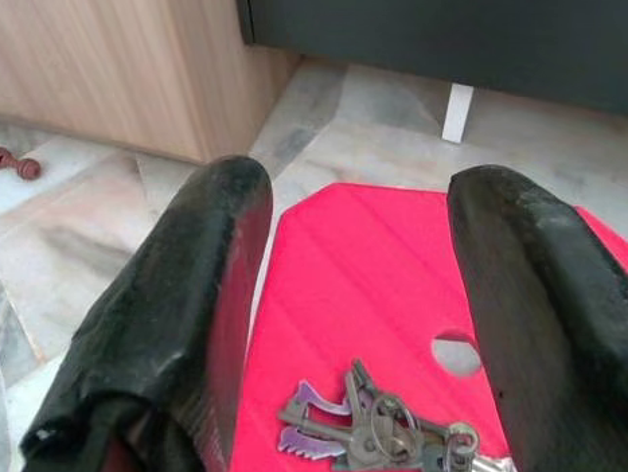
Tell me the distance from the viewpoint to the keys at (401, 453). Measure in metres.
Around 0.305 m.
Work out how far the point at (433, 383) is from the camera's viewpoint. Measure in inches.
It's about 13.3 in away.
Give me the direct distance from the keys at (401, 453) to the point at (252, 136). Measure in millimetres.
Around 817 mm.
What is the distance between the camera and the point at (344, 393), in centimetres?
Maybe 33.6 cm.
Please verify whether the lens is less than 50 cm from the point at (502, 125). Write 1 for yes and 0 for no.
0
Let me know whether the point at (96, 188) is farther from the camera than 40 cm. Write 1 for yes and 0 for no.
1
